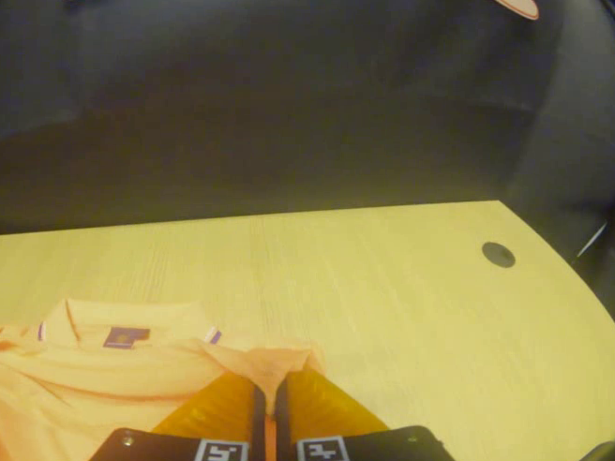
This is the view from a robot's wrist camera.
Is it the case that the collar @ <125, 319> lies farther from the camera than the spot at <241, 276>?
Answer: Nope.
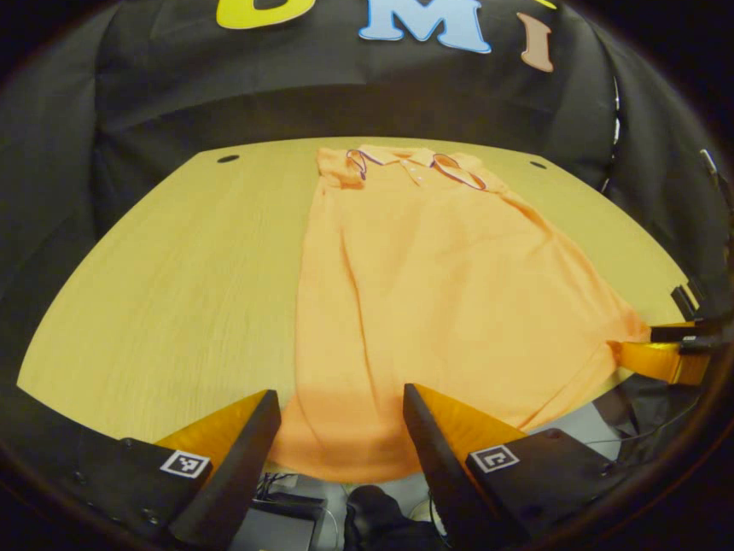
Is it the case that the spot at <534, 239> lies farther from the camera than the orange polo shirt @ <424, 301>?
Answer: Yep.
